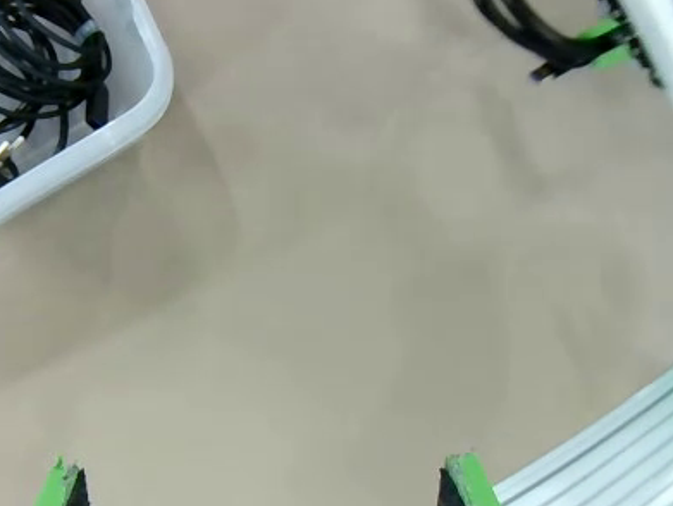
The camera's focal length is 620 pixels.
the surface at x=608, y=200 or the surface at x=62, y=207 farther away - The surface at x=608, y=200
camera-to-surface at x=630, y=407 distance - 67.2 cm
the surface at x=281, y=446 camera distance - 44.1 cm
